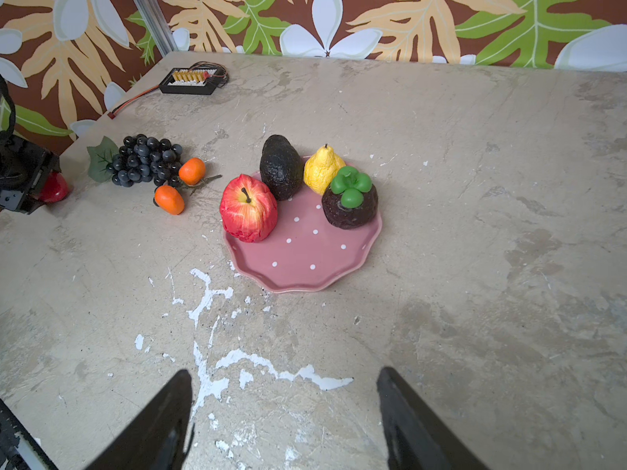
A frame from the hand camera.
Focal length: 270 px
[INFO] remaining TCP advance to the bowl at 298,285: 181 millimeters
[INFO] lateral correction for the bowl at 298,285: right
